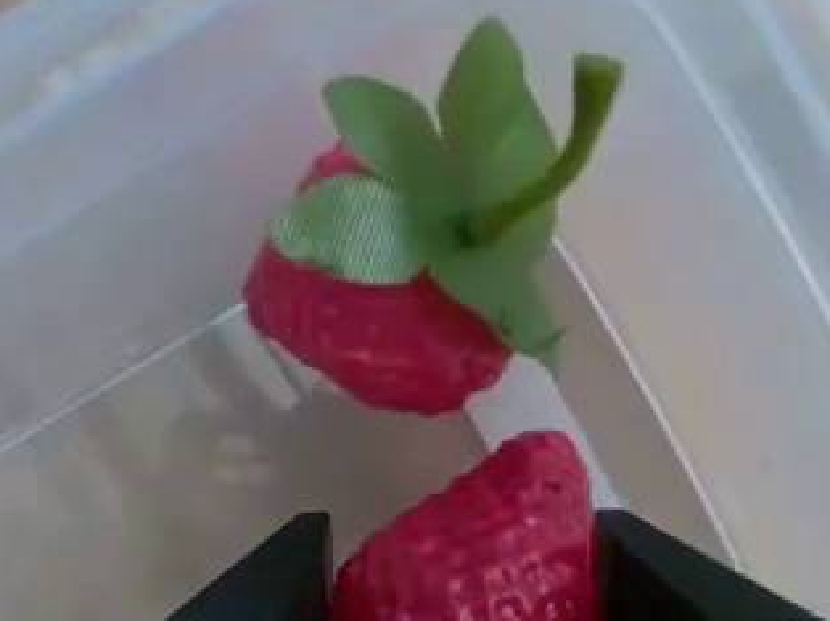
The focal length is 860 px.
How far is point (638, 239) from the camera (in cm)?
11.3
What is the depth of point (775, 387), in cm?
11.4
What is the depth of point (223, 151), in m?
0.115
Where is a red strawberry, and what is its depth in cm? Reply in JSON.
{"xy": [466, 609], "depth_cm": 8.5}
